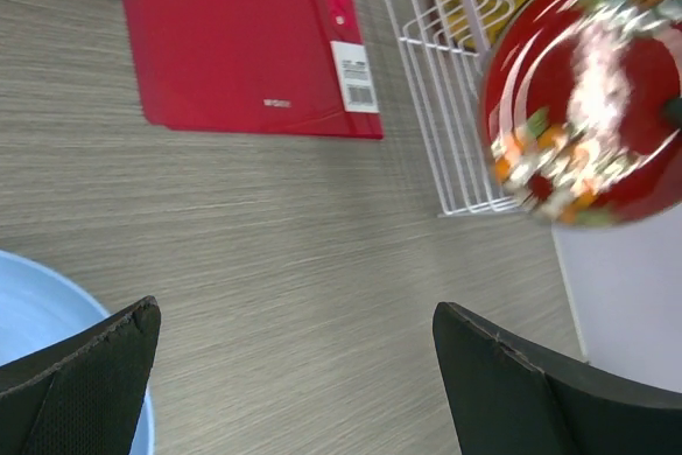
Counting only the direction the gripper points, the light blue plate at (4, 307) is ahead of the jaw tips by 4.0 cm.
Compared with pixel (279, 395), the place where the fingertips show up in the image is higher.
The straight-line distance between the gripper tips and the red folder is 29.2 cm.
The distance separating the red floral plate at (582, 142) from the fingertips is 24.2 cm.
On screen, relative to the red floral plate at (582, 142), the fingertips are lower.
